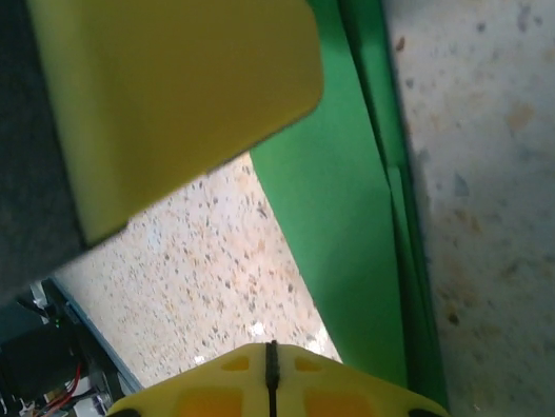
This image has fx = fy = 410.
Q: How far into the scene is point column 57, row 286, counting from the camera?
A: ~44.8 cm
Q: depth check: point column 308, row 197 vs point column 370, row 376, which is farther
A: point column 308, row 197
Q: Which of point column 535, row 82 and point column 362, row 180 is at the greater distance from the camera?
A: point column 362, row 180
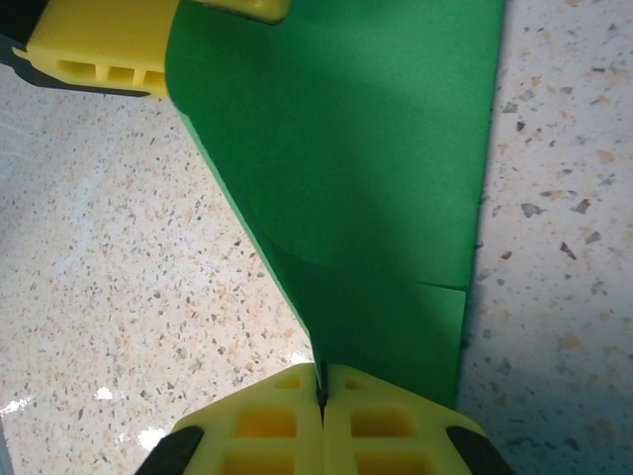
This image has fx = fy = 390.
Q: How far into the scene is point column 85, row 93, counting from the camera?
A: ~24.7 cm
Q: depth check: point column 186, row 419 vs point column 177, row 126, which is farther
A: point column 177, row 126
Q: Which of point column 560, row 43 and point column 277, row 78 is at the greater distance from the camera?
A: point column 277, row 78
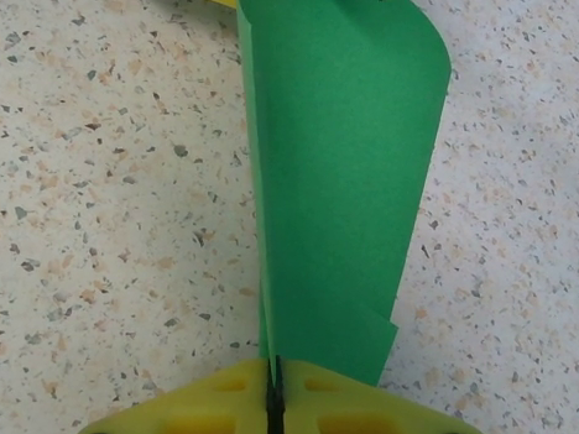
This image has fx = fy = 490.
Q: How far into the scene is point column 42, row 246, counting from the camera?
A: ~10.7 cm
Q: depth check: point column 527, row 281 vs point column 126, row 97, which is farther
A: point column 527, row 281
Q: Which of point column 350, row 62 and point column 4, row 252 is at the greater distance from the camera?
A: point column 350, row 62
